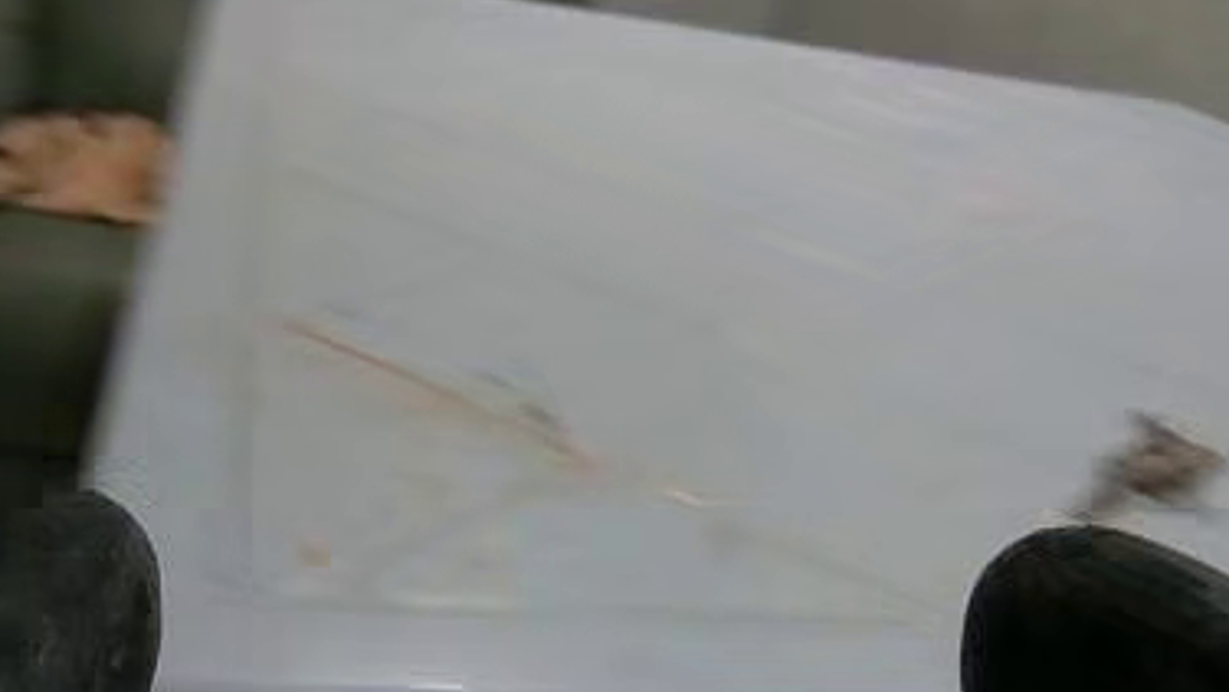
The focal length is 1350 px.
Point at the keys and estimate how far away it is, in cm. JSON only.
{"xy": [1151, 467], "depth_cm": 39.4}
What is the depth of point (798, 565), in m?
0.319
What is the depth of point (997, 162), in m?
0.743
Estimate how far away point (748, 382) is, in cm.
41.2
